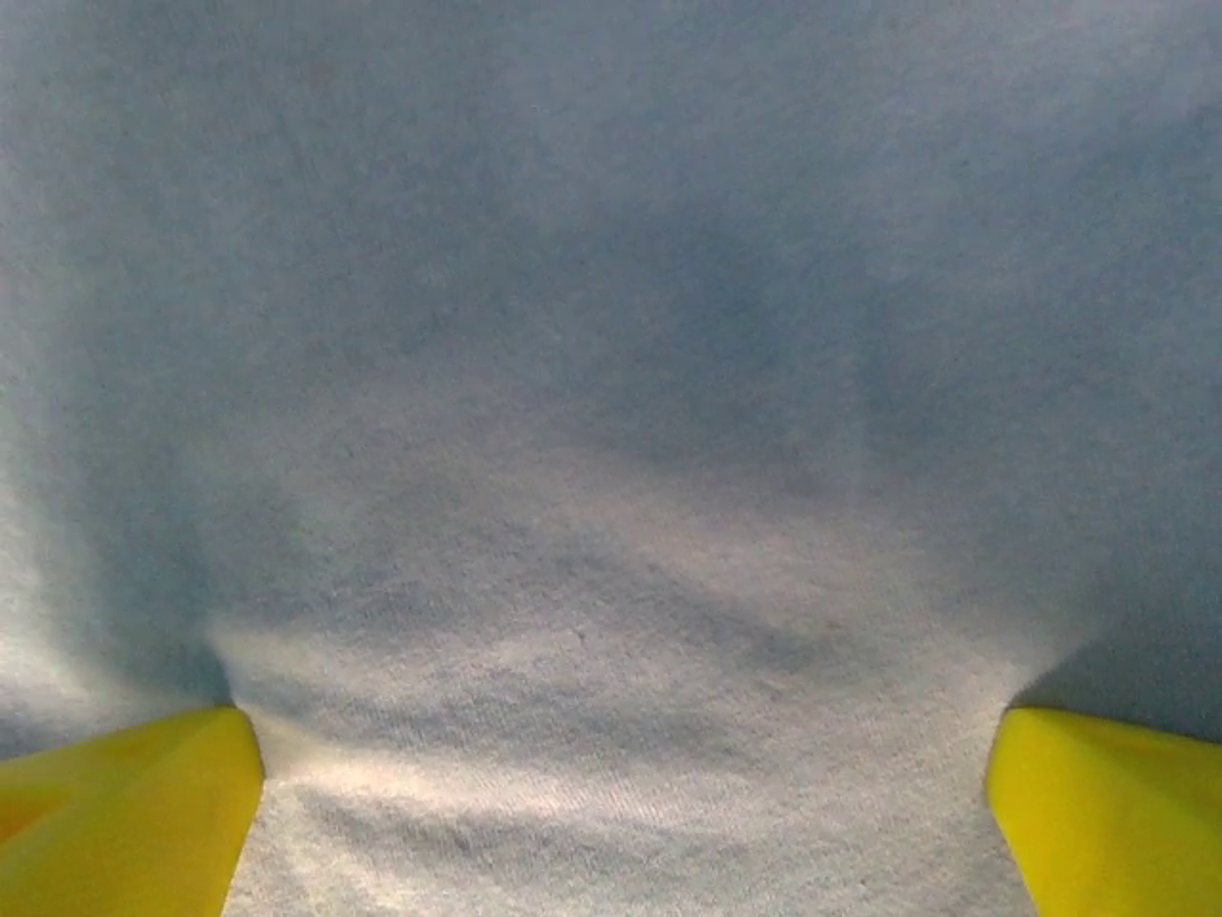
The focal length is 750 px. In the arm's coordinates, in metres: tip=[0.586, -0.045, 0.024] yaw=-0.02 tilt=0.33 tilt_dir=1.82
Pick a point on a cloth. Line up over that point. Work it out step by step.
Cloth: at (611, 478)
Spot straight below the gripper: (630, 715)
Gap right in the picture ≈ -0.002 m
Gap up in the picture ≈ 0.032 m
Picture right, in the arm's axes = (cos(yaw), sin(yaw)) = (cos(-0.02), sin(-0.02)) = (1.000, -0.020)
Picture up, in the arm's axes = (-sin(yaw), cos(yaw)) = (0.020, 1.000)
Move = gap right * picture right + gap up * picture up = -0.002 * (1.000, -0.020) + 0.032 * (0.020, 1.000) = (-0.001, 0.032) m
Goal = tip + move = (0.586, -0.045) + (-0.001, 0.032) = (0.585, -0.013) m
Length of the move = sqrt((-0.001)^2 + 0.032^2) = 0.032 m
Lined up before moving (within 0.02 m)? 0.032 >= 0.02, so no
